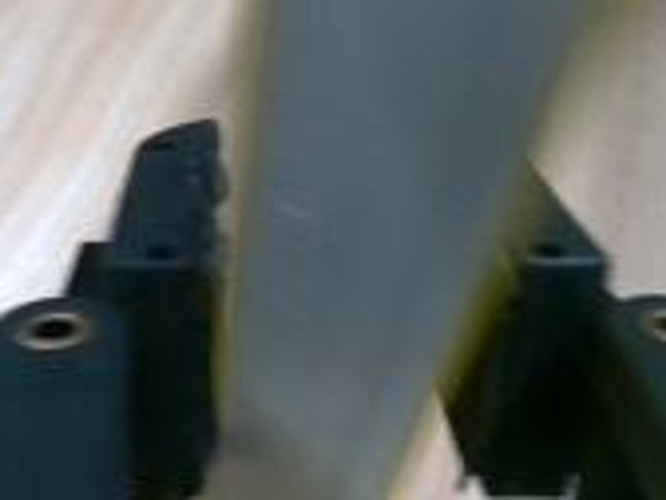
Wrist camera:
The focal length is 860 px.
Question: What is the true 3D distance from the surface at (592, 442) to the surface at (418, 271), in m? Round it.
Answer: About 0.03 meters.

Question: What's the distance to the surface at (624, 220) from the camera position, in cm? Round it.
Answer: About 24 centimeters.

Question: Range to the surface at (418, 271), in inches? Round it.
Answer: About 3 inches.

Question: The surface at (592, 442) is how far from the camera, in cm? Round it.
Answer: About 9 centimeters.

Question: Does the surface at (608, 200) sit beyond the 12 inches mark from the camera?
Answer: No.

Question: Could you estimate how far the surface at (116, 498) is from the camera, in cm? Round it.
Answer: About 6 centimeters.

